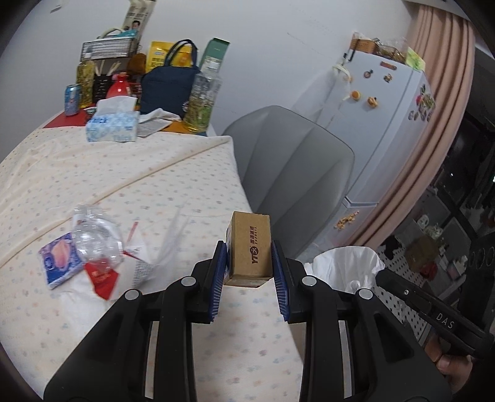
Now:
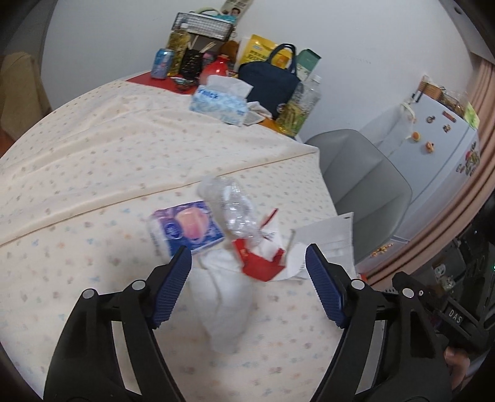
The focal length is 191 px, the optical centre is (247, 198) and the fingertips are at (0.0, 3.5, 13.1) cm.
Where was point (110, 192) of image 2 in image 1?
[20, 240]
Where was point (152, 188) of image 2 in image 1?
[42, 229]
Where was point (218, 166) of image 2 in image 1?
[94, 193]
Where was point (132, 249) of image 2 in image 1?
[34, 282]
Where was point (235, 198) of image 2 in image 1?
[88, 223]
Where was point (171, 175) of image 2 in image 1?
[56, 214]
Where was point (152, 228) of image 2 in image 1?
[40, 263]
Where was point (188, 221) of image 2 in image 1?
[58, 252]
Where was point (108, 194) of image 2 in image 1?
[19, 242]
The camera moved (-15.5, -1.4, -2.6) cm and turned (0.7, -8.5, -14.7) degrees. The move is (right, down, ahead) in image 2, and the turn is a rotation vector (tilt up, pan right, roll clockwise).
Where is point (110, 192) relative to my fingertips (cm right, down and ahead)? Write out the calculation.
In image 1: (20, 240)
Lens distortion: too large to triangulate
Estimated depth ≈ 17.8 cm
Right of the camera ≈ -15.7 cm
Down from the camera ≈ -0.7 cm
From the fingertips = (right, down, depth) - fingertips = (-15.7, -0.7, 17.8) - (0.0, 3.5, 13.1) = (-15.7, -4.2, 4.7) cm
Between the fingers? no
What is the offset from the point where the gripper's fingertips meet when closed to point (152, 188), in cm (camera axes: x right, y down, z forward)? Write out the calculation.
In image 1: (42, 229)
Lens distortion: too large to triangulate
Estimated depth ≈ 21.5 cm
Right of the camera ≈ -11.8 cm
Down from the camera ≈ -1.2 cm
From the fingertips = (right, down, depth) - fingertips = (-11.8, -1.2, 21.5) - (0.0, 3.5, 13.1) = (-11.8, -4.7, 8.4) cm
Between the fingers? no
